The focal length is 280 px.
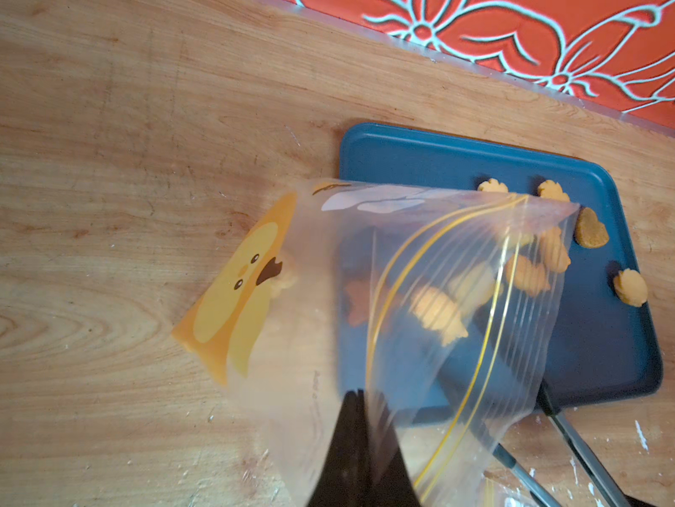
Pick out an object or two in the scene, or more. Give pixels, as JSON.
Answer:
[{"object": "resealable bag", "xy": [396, 285]}]

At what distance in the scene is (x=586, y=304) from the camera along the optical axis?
29.8cm

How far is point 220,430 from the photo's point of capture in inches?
8.71

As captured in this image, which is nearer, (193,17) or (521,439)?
(521,439)

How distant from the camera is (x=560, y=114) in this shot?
376 mm

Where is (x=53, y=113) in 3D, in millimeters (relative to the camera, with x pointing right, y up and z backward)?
(-228, 107, -254)

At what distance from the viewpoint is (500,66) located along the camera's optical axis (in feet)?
1.264

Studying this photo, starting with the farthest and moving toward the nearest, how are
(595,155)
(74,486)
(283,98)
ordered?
(595,155)
(283,98)
(74,486)

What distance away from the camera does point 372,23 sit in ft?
1.166

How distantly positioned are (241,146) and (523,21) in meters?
0.377

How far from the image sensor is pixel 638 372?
29.0 centimetres

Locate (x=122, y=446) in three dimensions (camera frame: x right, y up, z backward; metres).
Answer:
(-0.142, -0.120, -0.211)

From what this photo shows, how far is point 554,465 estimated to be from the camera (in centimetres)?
25.4

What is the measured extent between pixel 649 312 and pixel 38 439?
57.4 cm

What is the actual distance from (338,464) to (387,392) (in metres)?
0.131

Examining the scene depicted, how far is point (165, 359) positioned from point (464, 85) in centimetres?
42.3

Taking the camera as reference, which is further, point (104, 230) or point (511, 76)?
point (511, 76)

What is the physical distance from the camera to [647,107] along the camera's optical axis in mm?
414
